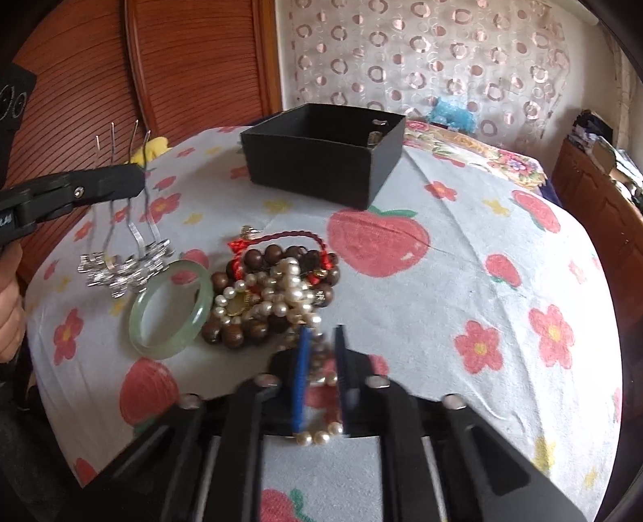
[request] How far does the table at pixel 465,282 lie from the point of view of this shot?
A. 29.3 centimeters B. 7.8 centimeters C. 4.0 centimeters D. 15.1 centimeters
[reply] D.
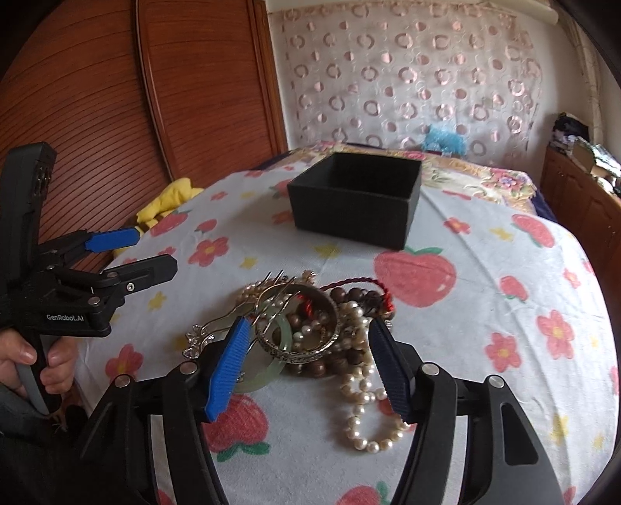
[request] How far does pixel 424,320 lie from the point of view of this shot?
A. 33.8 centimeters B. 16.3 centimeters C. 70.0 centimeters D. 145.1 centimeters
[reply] B.
